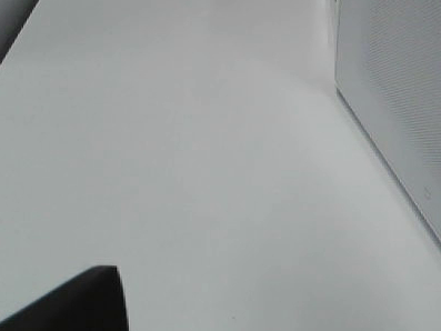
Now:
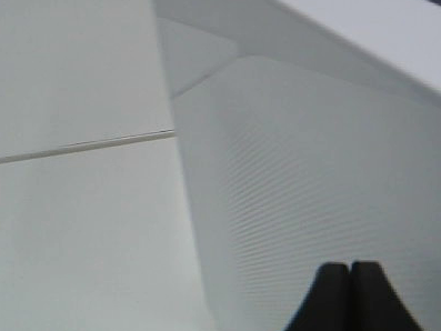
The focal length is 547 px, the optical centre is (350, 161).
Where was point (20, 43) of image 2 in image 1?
out of view
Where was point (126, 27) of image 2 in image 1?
out of view
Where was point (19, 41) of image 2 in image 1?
out of view
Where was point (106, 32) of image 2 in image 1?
out of view
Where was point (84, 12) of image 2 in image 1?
out of view
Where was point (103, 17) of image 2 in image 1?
out of view
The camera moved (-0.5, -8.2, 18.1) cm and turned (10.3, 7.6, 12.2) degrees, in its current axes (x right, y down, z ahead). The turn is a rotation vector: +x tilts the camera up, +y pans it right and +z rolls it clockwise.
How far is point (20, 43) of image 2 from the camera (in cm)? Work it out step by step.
In image 1: out of view, so can't triangulate
Estimated depth ≈ 51.7 cm
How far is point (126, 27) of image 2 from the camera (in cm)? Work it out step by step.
In image 1: out of view, so can't triangulate
Estimated depth ≈ 53.3 cm
